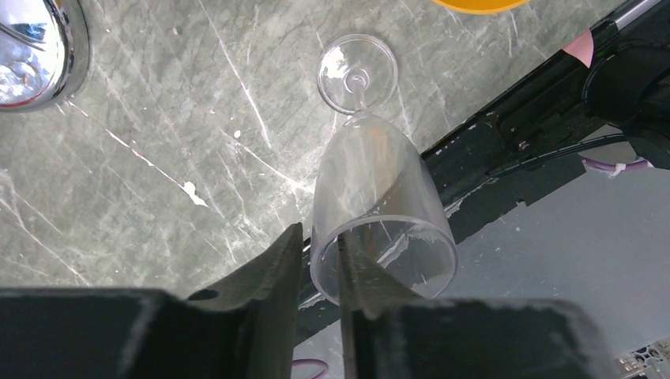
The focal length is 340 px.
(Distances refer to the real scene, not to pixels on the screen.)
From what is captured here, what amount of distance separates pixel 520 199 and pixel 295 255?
321 mm

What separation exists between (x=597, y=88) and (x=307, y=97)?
0.246 meters

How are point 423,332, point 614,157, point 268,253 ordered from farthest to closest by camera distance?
point 614,157
point 268,253
point 423,332

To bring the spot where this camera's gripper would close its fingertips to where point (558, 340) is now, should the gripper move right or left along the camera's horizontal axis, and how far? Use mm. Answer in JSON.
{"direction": "right", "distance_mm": 28}

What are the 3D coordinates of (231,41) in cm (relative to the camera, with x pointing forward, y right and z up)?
(27.6, -8.3, 12.2)

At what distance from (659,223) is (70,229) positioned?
667mm

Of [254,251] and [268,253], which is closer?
[268,253]

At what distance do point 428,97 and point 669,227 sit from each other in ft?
1.152

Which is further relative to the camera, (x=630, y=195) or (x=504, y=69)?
(x=630, y=195)

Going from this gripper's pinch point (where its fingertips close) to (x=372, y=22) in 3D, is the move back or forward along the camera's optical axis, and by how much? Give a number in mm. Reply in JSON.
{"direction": "forward", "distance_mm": 124}

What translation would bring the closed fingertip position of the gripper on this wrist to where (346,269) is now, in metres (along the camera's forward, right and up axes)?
(-0.055, 0.009, -0.004)

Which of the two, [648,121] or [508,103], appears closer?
[648,121]

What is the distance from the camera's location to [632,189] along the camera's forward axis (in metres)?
0.368

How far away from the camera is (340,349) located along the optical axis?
0.486m

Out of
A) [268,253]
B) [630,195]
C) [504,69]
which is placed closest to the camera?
[268,253]

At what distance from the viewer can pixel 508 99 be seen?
311 millimetres

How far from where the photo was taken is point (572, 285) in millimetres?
443

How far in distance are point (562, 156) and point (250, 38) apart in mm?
311

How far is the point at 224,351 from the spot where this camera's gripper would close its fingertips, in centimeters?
9.5

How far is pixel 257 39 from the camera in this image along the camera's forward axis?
276mm

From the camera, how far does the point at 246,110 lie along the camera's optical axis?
0.306 metres

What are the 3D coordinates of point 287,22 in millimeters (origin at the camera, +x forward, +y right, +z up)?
(270, -37, 135)

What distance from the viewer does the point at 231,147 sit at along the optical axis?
32.3 cm

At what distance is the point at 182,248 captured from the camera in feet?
1.255

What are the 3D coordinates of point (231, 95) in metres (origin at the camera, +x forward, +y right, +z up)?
(0.298, -0.090, 0.085)

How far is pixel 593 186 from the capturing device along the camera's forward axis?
0.363 m

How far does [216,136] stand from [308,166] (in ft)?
0.296
